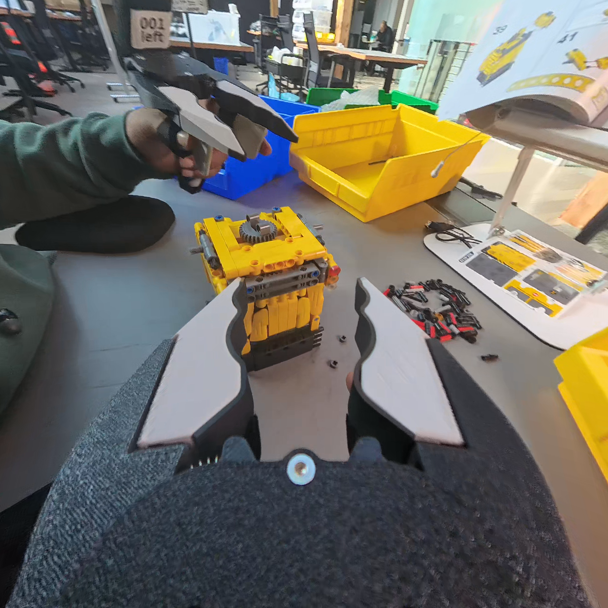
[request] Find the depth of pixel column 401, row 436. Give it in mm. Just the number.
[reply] 63
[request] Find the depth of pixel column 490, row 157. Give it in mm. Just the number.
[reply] 3012
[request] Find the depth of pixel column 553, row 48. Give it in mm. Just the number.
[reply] 218
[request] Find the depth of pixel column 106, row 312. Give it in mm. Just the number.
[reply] 261
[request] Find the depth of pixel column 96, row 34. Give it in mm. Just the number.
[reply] 4260
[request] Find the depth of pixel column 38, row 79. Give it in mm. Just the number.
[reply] 3479
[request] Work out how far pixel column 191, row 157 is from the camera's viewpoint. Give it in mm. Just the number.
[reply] 285
